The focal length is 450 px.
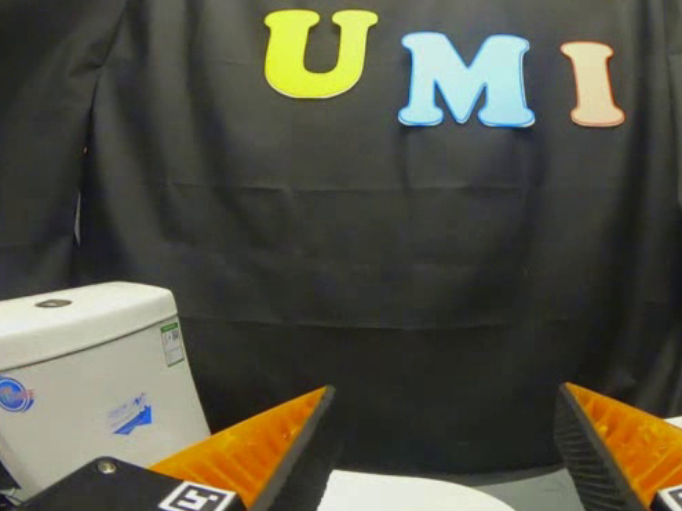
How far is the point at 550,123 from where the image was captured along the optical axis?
1.11 metres

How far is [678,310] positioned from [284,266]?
1.07 meters

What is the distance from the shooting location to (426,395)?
112.9cm

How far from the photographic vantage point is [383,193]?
113.6 cm

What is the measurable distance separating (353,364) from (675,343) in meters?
0.87

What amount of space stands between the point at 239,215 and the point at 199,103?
38.7 cm

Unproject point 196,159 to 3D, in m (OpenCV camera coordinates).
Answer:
(-0.408, -0.284, 1.174)

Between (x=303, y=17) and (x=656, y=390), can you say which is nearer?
(x=656, y=390)

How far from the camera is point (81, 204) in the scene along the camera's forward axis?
1165 mm

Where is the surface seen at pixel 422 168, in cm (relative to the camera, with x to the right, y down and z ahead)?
(20.6, -25.6, 113.0)

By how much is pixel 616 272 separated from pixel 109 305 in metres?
1.21

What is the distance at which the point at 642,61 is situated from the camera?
107.3 centimetres

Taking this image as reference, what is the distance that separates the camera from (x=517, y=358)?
3.635 ft

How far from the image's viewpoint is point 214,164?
117.1 cm

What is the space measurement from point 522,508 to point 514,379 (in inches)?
16.42

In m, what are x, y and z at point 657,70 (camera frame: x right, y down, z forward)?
(0.969, -0.663, 1.045)

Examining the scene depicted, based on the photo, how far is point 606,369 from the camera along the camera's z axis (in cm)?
110.0

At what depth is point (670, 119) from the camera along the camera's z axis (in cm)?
103.3

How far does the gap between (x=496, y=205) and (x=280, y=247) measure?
0.57m
